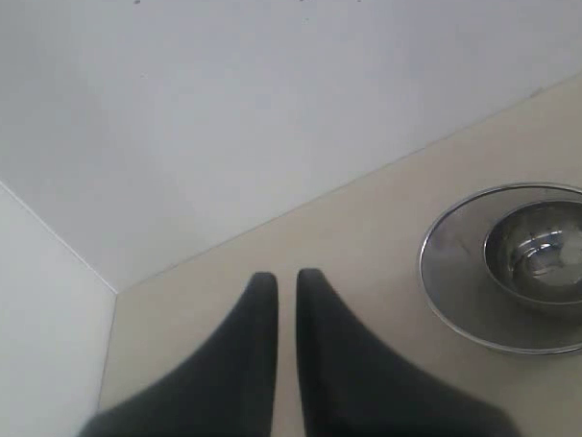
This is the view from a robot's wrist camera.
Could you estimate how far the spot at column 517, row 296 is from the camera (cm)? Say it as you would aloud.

forty-six centimetres

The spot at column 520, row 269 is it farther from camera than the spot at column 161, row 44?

no

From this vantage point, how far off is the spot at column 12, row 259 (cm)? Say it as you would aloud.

sixty-five centimetres

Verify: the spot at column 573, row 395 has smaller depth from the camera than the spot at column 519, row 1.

yes

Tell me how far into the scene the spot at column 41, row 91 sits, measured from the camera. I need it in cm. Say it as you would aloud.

sixty-one centimetres

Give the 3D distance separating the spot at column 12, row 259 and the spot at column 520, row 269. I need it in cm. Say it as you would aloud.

sixty-four centimetres

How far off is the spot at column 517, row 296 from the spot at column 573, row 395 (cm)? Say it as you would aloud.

nine centimetres

